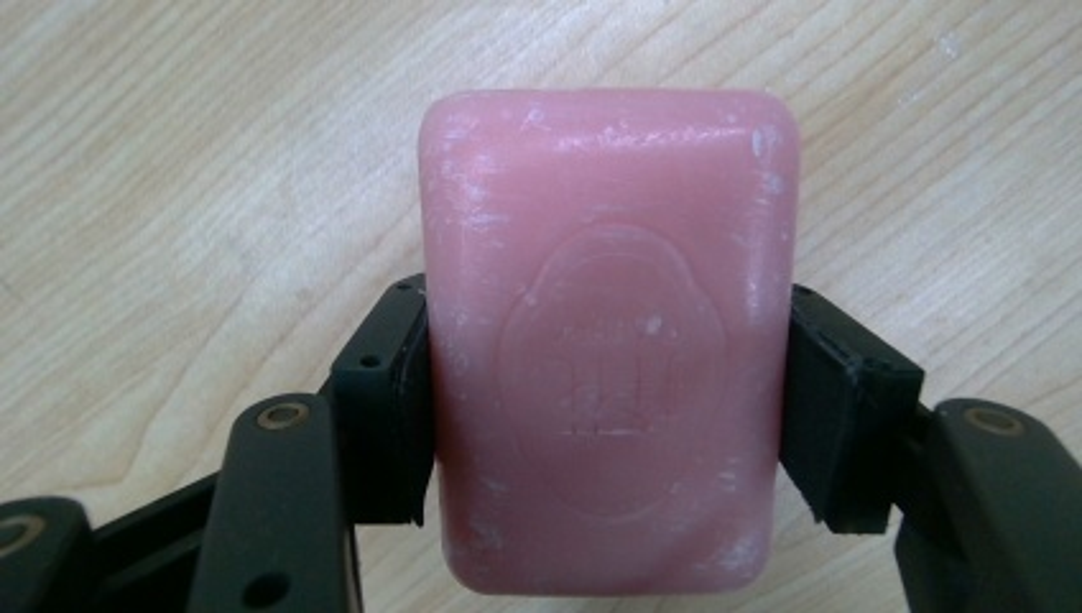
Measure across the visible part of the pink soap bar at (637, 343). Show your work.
True size ≈ 4.6 cm
Opposite edges: (432, 343), (784, 343)
Size in pixels = 784 − 432 = 352 px
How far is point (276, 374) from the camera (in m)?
0.134
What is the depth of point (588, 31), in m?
0.121
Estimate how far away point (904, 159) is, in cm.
12.4
